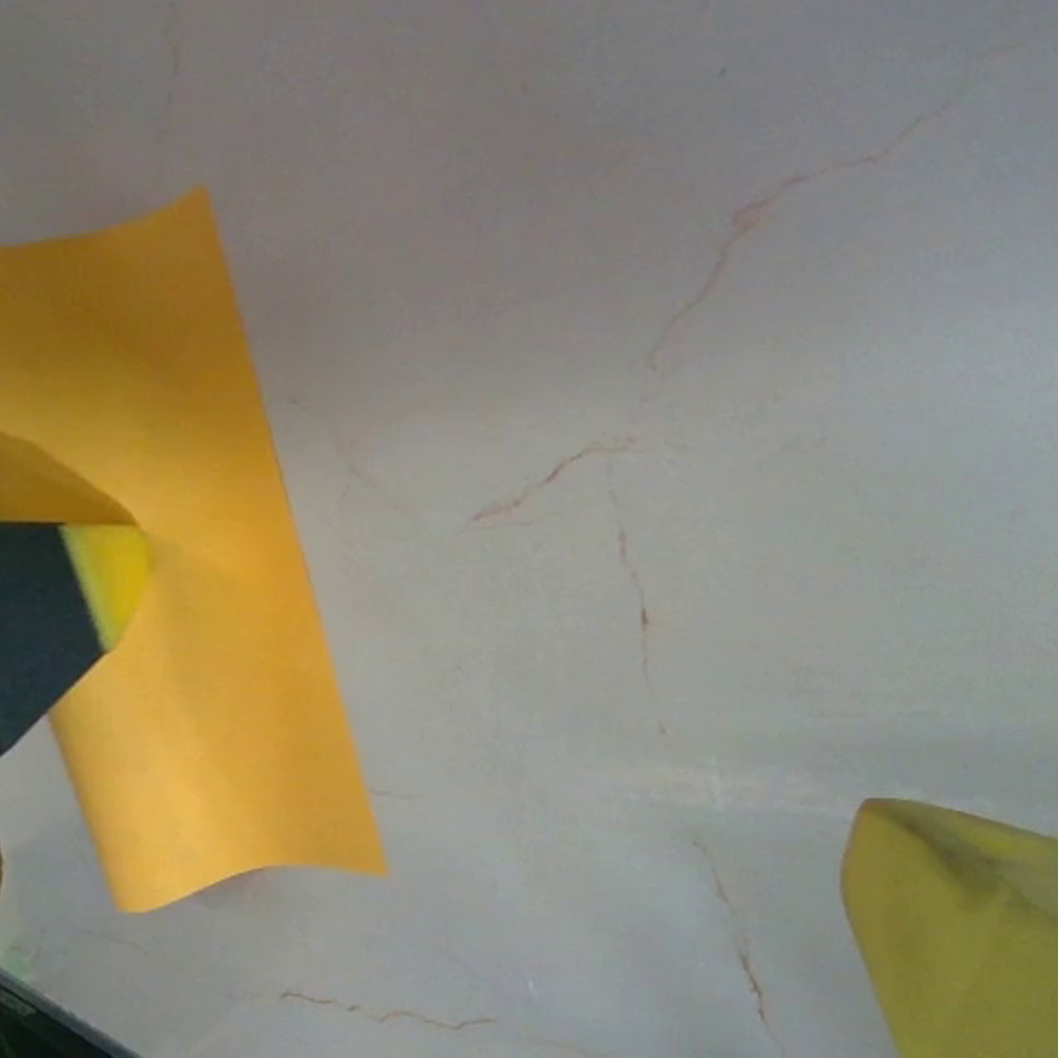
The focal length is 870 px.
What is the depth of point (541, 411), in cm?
17.8
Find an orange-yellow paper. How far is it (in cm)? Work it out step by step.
Position in the image: (89, 362)
Edges: (54, 241), (223, 875)
Apparent size = √((223 - 54)² + (875 - 241)²) = 656 px
Actual size ≈ 21.4 cm
Depth = focal length · actual size / apparent size = 870 · 21.4 / 656 = 28.4 cm
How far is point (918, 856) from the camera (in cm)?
8.2
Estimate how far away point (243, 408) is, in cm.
23.9
